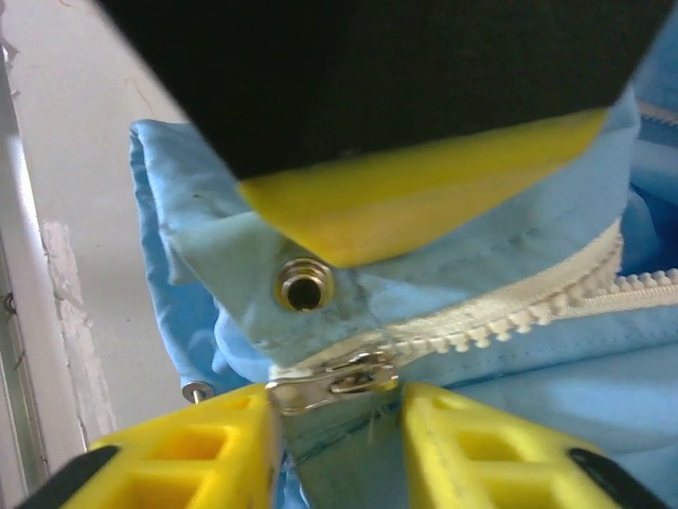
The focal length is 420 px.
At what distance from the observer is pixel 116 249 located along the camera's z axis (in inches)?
6.40

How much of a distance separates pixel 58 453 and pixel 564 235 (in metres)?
0.173

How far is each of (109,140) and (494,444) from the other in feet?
0.575

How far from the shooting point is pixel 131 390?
0.155 m

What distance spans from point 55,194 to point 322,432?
5.74 inches

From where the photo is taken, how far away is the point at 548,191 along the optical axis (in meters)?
0.070

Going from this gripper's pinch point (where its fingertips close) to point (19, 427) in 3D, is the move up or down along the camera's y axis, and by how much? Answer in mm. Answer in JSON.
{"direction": "down", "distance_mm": 28}

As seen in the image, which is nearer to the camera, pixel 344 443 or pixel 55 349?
pixel 344 443

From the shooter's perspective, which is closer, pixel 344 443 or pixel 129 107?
pixel 344 443

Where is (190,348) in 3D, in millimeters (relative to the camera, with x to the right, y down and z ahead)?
(-45, 29, 127)

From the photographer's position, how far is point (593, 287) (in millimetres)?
76

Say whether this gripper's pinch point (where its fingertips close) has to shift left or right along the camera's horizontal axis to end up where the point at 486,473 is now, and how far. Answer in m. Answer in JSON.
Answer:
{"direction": "right", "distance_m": 0.020}

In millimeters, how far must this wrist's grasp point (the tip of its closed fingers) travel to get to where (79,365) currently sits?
113

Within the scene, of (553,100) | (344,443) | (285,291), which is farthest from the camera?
(344,443)

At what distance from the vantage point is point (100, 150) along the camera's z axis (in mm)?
169

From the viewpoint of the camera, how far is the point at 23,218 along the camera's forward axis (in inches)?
6.24

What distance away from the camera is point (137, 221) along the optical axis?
16.6 cm

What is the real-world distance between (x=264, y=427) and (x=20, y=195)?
0.496 feet

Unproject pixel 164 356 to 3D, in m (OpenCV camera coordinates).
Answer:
(-0.066, 0.039, 0.159)

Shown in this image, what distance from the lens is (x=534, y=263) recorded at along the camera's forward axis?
72 millimetres

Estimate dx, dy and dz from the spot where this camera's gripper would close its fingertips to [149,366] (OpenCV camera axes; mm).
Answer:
(-72, 9, 63)

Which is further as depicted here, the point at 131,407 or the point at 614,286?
the point at 131,407

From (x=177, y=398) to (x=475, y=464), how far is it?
12.8 cm

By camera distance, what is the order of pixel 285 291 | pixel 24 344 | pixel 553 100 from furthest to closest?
pixel 24 344, pixel 285 291, pixel 553 100

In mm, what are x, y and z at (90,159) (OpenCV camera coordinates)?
(-100, -38, 167)

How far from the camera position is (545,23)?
0.030 metres

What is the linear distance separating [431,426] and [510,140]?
52 mm
